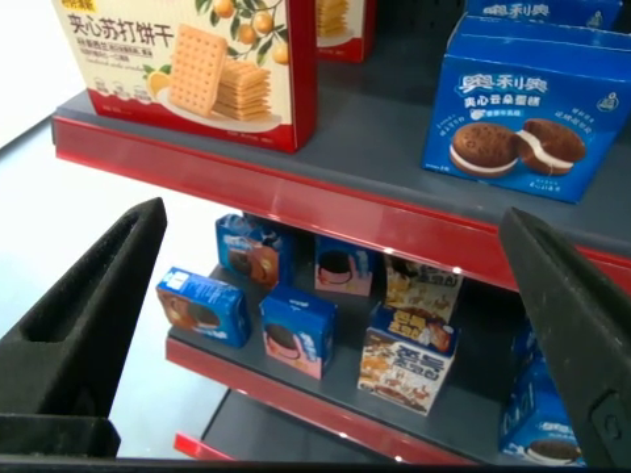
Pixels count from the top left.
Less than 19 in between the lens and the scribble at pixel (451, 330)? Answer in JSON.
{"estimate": null}
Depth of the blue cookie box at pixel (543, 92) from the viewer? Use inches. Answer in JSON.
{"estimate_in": 10.7}
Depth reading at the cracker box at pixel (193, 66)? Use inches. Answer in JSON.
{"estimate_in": 12.8}
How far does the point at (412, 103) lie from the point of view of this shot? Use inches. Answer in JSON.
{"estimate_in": 16.2}
